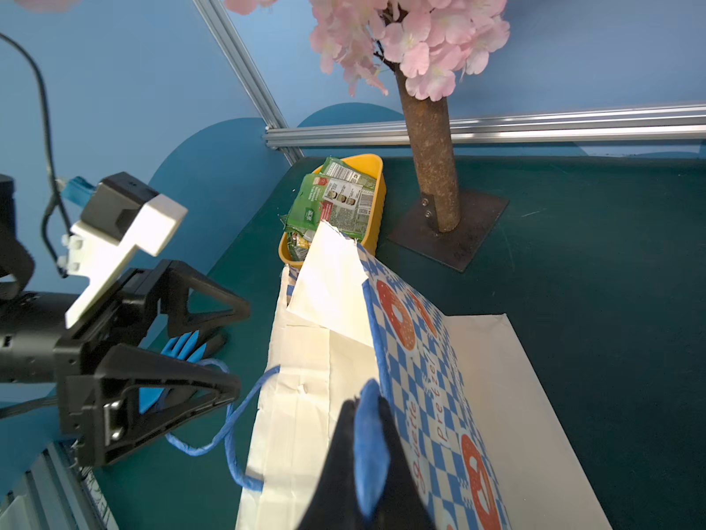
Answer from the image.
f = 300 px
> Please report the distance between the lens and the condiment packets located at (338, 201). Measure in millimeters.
about 518 millimeters
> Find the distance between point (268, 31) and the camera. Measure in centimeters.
about 58.0 centimeters
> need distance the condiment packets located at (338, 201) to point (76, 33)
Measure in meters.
about 0.475 meters
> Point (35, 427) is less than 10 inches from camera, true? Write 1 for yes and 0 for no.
0
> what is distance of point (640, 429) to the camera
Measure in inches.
about 10.8 inches
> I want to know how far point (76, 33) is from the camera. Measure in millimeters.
about 447 millimeters
